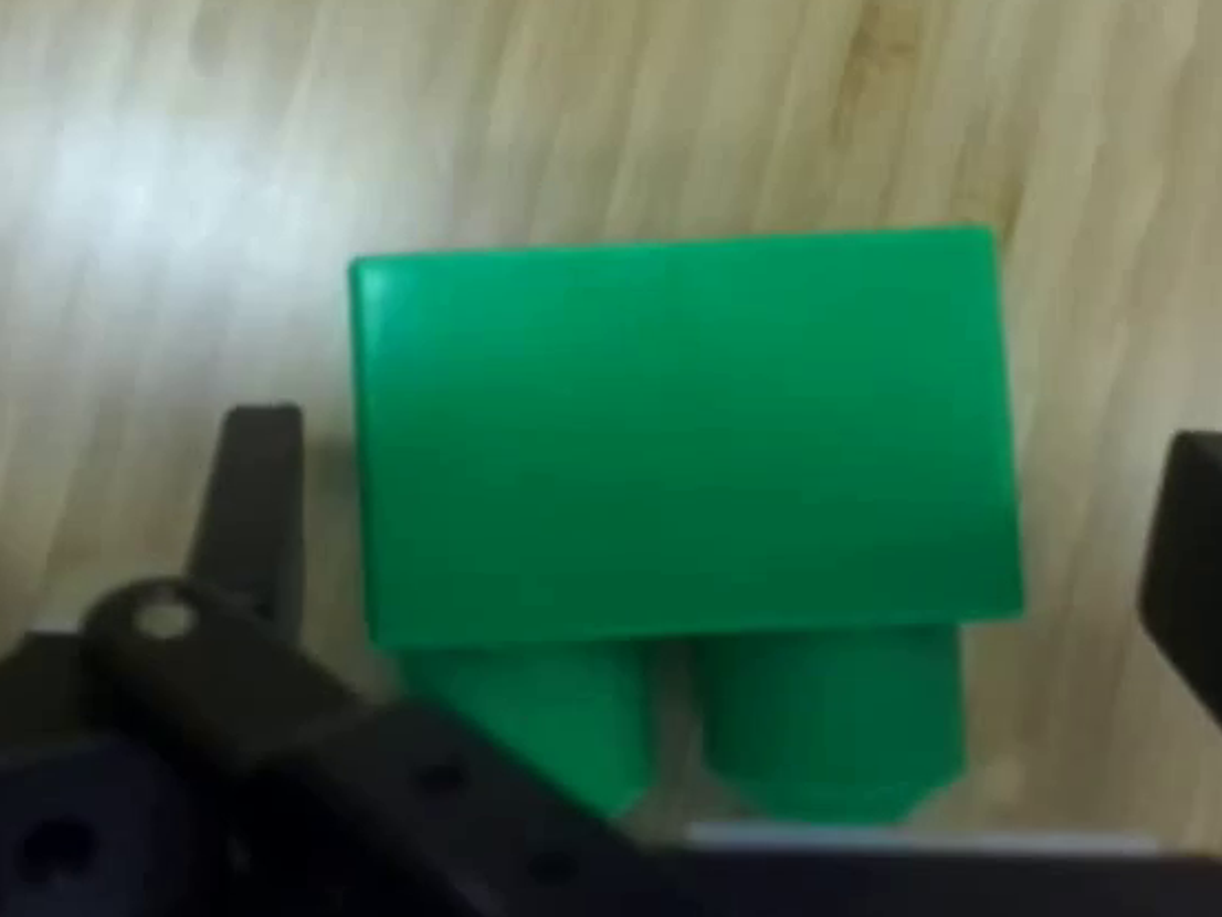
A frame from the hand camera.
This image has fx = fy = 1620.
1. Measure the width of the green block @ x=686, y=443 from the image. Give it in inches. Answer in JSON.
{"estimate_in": 2.4}
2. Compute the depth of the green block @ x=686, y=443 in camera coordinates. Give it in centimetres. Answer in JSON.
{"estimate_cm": 15.1}
